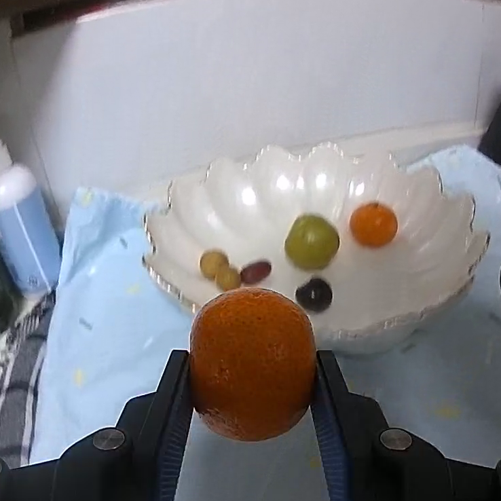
Input: Find the true width of the small orange @ column 254, row 346. Tell me briefly.
Output: My estimate is 0.034 metres.
Input: The white scalloped bowl @ column 239, row 208 to the small orange @ column 254, row 346, how far? Tell me briefly.
Output: They're about 0.338 metres apart.
Input: Which has the larger distance to the camera, the white scalloped bowl or the small orange @ column 254, row 346? Tell me briefly.
Output: The white scalloped bowl.
